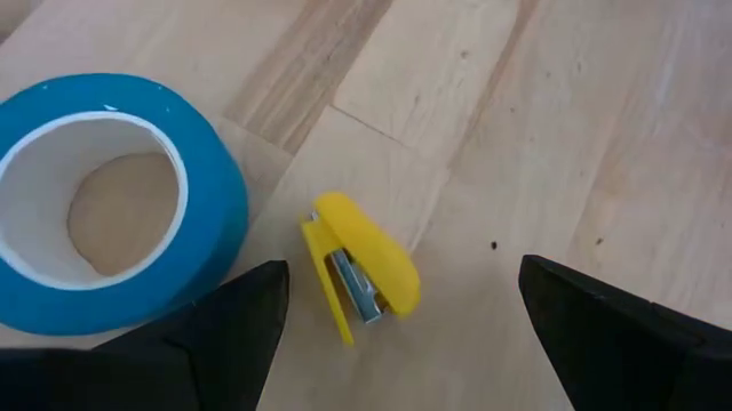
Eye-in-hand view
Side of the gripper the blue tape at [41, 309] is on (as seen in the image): left
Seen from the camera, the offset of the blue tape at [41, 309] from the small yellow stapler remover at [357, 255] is 7 cm left, 1 cm down and 2 cm back.
